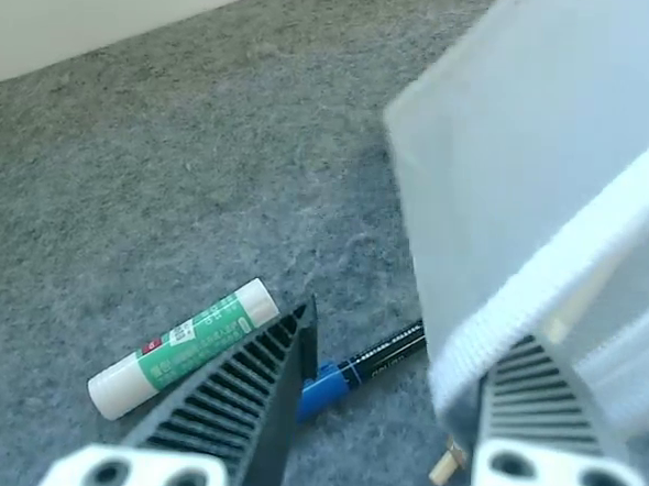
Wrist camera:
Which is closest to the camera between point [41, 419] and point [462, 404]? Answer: point [462, 404]
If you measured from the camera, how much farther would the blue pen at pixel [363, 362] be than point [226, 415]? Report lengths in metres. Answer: 0.11 meters
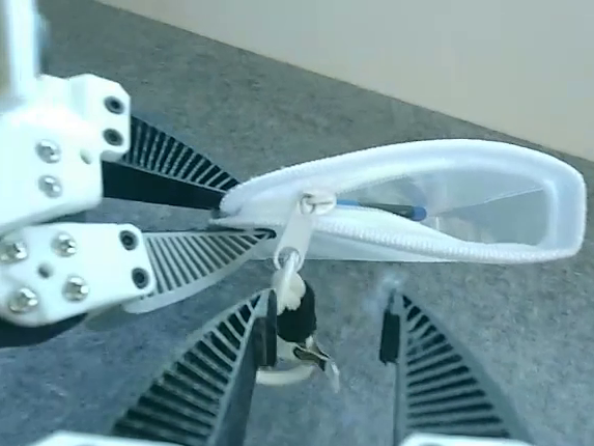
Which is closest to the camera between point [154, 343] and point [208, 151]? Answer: point [154, 343]
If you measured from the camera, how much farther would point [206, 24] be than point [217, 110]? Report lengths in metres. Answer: 0.09 meters
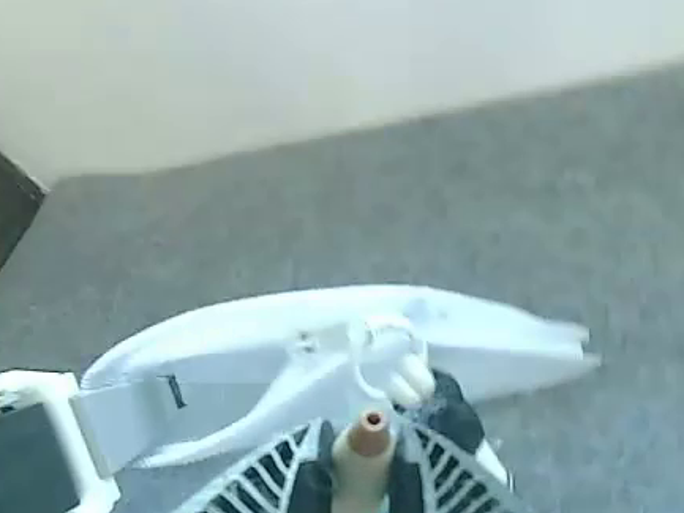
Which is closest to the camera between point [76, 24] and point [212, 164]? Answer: point [76, 24]
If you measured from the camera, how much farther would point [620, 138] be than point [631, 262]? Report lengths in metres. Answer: 0.06 meters
